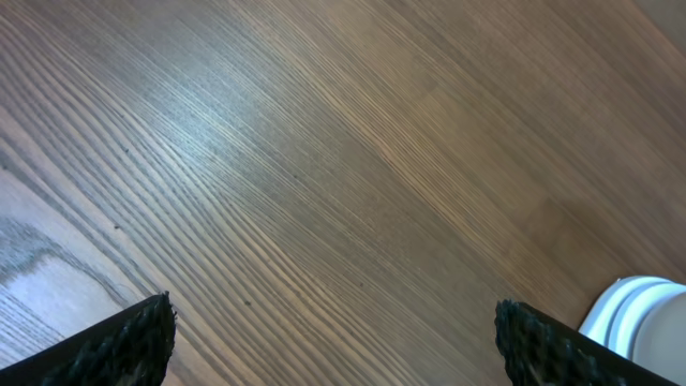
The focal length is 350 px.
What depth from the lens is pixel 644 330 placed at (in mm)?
298

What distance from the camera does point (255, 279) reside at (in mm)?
283

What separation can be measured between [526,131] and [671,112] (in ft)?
0.69

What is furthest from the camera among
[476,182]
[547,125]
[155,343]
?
[547,125]

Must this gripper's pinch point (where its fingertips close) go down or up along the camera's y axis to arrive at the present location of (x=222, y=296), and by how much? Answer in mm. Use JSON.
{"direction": "down", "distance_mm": 48}

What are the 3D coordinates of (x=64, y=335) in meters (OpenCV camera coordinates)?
(-0.202, 0.102, 0.249)

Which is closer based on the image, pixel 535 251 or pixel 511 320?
pixel 511 320

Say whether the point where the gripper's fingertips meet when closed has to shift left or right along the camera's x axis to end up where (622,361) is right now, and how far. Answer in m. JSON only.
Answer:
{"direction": "right", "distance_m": 0.053}

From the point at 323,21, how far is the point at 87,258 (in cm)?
28.2

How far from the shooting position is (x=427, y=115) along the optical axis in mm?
338

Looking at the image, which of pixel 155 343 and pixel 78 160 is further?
pixel 78 160

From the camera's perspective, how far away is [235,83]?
11.84 inches

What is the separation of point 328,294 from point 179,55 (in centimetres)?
23.9

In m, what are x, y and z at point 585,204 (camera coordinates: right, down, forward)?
(0.257, 0.011, 0.366)

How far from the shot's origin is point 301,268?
292 millimetres

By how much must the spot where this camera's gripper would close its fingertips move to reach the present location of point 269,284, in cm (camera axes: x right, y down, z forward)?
(-6.0, 4.0, 18.9)

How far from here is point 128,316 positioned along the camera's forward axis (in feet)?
0.25

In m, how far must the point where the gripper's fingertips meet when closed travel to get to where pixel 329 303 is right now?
0.21

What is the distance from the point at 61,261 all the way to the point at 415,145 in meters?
0.30

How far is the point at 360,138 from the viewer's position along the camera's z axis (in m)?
0.32

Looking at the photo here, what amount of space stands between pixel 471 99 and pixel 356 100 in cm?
12.1

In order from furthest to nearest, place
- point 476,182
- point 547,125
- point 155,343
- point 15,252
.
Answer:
point 547,125 > point 476,182 > point 15,252 > point 155,343

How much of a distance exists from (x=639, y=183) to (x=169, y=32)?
0.51 m

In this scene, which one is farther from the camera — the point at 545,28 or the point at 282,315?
the point at 545,28

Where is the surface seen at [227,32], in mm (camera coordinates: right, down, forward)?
(-102, -143, 306)

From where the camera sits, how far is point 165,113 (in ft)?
0.93

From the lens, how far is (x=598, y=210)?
1.208ft
